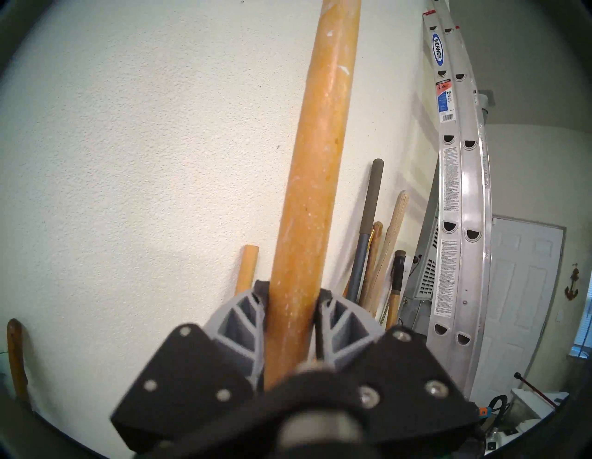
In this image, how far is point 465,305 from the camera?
1.878ft

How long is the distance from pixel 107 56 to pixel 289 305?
41.8 centimetres

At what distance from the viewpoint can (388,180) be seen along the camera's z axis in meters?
0.791

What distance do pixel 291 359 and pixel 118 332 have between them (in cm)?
37.9

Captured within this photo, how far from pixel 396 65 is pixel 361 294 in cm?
79.8

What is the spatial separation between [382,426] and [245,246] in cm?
41.7

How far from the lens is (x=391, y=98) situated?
72.2 centimetres

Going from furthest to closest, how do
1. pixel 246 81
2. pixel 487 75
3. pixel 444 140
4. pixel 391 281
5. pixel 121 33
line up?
1. pixel 487 75
2. pixel 391 281
3. pixel 444 140
4. pixel 246 81
5. pixel 121 33

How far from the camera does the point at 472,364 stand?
0.523m

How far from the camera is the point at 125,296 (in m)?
0.330

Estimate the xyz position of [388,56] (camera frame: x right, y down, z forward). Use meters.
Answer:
(0.322, -0.585, 0.680)

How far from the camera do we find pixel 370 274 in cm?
69.2

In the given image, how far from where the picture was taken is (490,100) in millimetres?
1934

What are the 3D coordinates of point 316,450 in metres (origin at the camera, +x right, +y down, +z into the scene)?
(0.005, 0.047, 0.040)

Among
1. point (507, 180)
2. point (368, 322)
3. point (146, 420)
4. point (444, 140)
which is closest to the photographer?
point (146, 420)

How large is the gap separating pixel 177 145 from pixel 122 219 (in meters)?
0.144

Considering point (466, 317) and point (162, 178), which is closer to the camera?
point (162, 178)

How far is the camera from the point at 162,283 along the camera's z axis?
0.368 metres

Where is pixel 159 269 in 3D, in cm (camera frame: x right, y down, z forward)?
(-22.8, 7.0, 36.1)

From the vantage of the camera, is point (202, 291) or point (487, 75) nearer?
point (202, 291)

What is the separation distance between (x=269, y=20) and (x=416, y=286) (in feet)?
4.670

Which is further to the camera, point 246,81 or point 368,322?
point 246,81

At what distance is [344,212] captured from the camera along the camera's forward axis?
658 mm
